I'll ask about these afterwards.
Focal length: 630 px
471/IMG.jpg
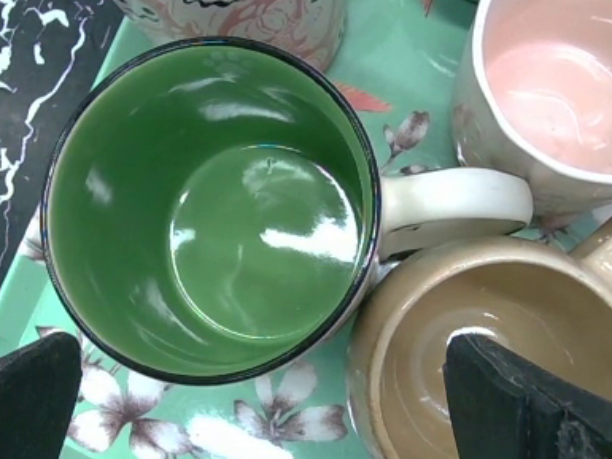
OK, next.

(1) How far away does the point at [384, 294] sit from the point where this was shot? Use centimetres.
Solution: 20.6
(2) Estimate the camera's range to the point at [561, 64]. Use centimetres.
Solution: 27.8
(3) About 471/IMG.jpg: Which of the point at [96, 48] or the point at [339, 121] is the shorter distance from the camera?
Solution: point at [339, 121]
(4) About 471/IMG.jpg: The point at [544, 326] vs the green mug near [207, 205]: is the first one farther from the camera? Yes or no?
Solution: no
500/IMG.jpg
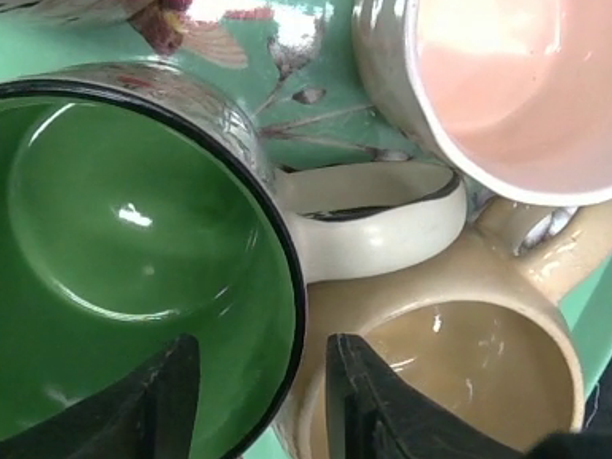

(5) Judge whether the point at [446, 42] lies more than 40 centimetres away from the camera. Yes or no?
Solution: no
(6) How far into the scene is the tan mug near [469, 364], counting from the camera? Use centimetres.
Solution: 23.6
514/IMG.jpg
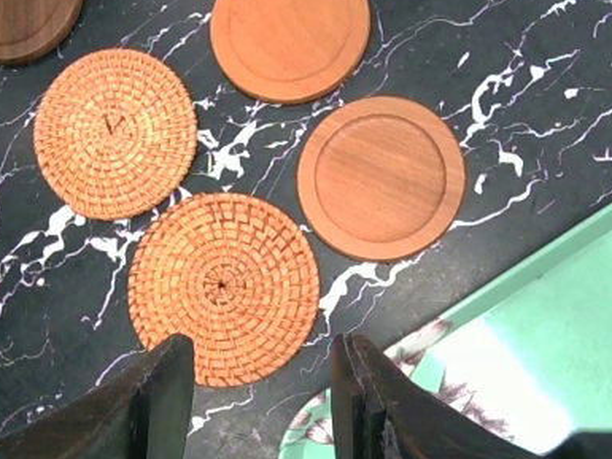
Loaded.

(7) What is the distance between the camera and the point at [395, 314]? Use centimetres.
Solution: 33.3
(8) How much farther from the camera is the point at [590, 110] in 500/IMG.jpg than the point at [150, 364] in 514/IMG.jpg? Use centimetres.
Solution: 8.5
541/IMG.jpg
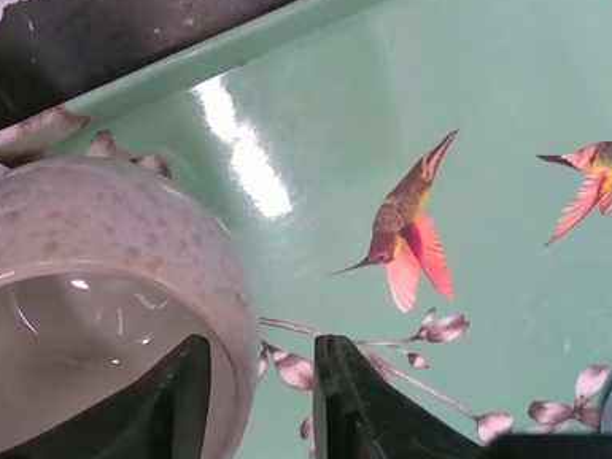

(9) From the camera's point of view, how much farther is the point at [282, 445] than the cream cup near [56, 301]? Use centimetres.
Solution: 6.4
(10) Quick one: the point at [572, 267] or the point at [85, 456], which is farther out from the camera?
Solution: point at [572, 267]
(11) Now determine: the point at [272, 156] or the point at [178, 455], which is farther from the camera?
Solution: point at [272, 156]
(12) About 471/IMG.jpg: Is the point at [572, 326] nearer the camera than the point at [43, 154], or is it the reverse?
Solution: point at [572, 326]
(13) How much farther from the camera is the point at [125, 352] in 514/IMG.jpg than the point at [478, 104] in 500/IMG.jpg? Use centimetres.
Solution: 11.2
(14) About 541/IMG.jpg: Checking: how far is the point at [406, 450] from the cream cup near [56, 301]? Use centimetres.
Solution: 15.0
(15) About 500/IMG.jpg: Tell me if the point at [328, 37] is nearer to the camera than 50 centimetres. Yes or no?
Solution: yes
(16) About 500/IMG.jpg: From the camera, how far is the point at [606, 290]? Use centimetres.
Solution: 26.7
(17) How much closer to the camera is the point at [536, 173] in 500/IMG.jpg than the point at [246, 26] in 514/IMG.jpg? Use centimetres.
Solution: 18.4
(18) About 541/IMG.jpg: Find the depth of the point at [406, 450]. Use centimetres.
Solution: 7.6
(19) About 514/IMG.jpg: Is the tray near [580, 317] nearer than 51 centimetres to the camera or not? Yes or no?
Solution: yes
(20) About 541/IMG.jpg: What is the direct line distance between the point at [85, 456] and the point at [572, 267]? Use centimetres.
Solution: 24.3
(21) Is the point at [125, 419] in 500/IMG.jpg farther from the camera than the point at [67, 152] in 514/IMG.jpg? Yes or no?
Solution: no
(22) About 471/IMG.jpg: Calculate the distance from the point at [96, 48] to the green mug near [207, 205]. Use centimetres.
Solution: 10.5
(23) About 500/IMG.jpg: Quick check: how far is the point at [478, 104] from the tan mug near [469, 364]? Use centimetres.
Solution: 9.7
